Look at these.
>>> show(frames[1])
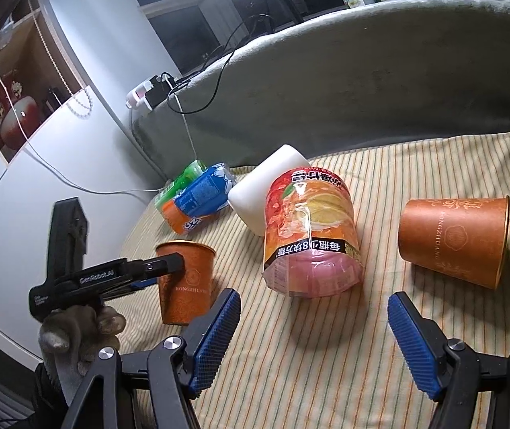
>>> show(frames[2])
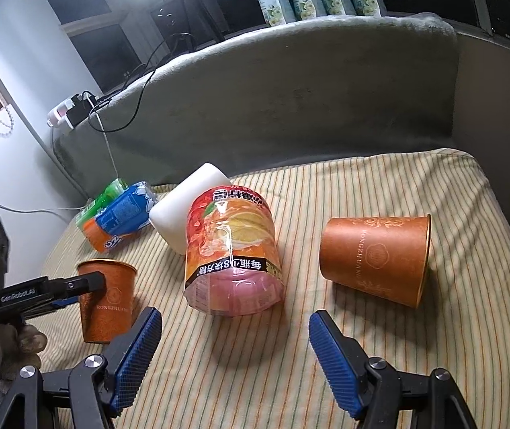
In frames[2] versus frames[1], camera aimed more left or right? right
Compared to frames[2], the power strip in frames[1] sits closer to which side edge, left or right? right
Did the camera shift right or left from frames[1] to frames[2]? right
